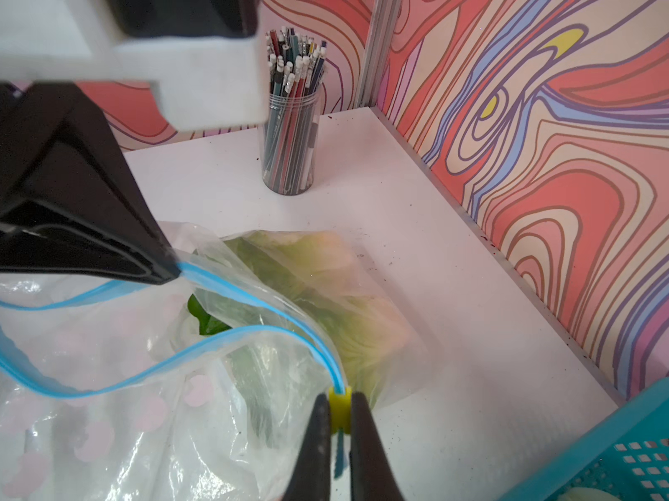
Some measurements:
* **the yellow slider at (339,409) depth estimate (mm):** 87
* **depth at the pencil cup at (290,129) (mm):** 370
* **the surface at (467,239) depth from viewpoint (mm):** 452
* **estimated 3D distance, the yellow slider at (339,409) to the pencil cup at (290,129) (mm):** 348
* **spatial distance the surface at (32,417) to the surface at (588,486) (mm):** 550
* **depth at the surface at (573,245) (mm):** 377
